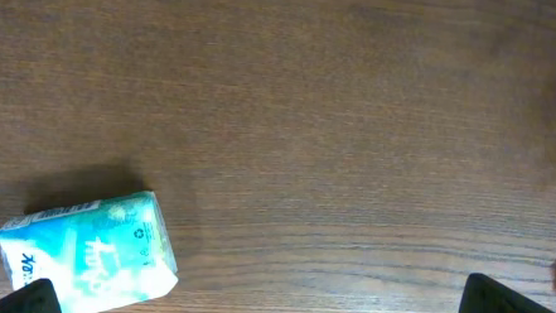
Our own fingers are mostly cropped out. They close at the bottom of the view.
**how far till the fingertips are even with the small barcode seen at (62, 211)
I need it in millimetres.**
Approximately 98 millimetres

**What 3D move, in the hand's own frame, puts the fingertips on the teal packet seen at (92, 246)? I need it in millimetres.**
Left 81 millimetres; down 54 millimetres; forward 85 millimetres

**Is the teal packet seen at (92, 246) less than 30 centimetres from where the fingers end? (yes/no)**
Yes

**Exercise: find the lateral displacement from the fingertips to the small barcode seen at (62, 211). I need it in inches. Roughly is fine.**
Left 4 inches

